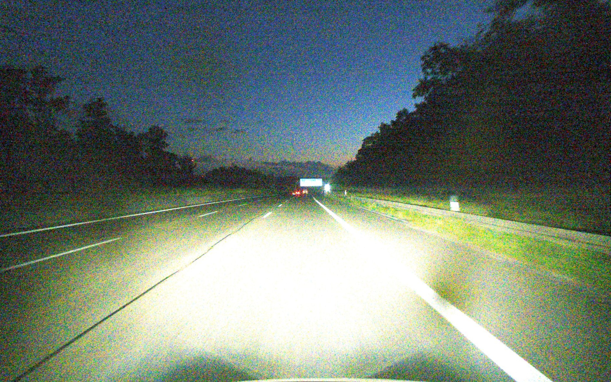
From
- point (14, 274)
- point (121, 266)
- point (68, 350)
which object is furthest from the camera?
point (121, 266)

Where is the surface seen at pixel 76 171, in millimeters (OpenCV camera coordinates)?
(-35771, -2460, 78424)

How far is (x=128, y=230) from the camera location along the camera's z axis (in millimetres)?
18782

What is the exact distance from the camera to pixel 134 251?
12711 millimetres

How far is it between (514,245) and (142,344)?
9.85 metres

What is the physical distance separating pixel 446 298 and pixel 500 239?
261 inches

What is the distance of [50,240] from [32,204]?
6.10m

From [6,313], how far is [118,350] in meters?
2.38

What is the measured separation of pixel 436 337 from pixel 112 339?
3.38 meters

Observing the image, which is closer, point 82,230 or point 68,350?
point 68,350

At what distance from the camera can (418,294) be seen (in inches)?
301

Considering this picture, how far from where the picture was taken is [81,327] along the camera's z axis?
571 cm

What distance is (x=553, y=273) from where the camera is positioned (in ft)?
31.7

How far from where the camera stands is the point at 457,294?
7.70 meters

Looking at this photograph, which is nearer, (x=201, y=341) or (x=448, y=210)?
(x=201, y=341)

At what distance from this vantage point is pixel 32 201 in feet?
65.4

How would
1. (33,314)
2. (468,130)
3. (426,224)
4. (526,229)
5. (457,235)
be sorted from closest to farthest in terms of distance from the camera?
(33,314)
(526,229)
(457,235)
(426,224)
(468,130)

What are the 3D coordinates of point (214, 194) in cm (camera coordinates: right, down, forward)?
(-1134, 76, 6108)

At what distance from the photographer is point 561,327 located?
5.89 meters

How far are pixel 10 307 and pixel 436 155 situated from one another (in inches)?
1093

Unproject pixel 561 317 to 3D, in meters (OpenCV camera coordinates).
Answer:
(3.10, 1.53, 6.33)

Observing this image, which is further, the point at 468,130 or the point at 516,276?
the point at 468,130

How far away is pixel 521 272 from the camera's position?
9814 mm
